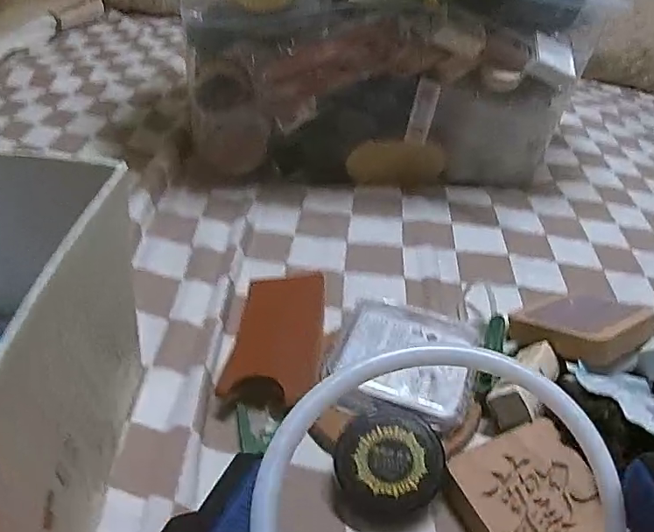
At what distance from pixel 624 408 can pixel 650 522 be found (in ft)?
0.481

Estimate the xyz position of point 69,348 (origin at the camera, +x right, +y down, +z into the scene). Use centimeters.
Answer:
(-9.4, 2.6, 17.6)

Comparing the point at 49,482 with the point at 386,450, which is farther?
the point at 386,450

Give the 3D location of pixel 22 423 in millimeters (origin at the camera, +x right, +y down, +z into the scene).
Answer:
(-94, 43, 139)

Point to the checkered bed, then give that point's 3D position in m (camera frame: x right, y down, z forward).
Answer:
[362, 262], at (0.025, -0.002, 0.372)

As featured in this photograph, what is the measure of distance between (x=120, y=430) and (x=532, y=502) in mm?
196

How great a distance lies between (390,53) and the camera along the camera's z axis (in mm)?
395

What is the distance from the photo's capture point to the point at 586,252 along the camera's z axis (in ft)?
1.300

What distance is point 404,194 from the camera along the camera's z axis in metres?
0.456

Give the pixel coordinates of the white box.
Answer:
(38, 350)

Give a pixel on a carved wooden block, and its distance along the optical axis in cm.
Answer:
(537,507), 20.6 cm

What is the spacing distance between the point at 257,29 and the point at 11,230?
0.766 ft

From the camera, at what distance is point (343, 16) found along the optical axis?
370mm

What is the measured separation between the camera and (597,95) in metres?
0.746

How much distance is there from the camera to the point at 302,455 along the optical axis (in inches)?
9.58

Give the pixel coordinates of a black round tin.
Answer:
(390, 470)

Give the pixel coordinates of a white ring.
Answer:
(439, 529)

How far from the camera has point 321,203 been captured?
43.4 centimetres

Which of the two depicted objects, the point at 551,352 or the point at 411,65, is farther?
the point at 411,65

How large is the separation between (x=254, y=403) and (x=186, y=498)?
0.062 meters

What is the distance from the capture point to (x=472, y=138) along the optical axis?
45.5 centimetres

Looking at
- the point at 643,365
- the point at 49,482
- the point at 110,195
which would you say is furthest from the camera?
the point at 643,365
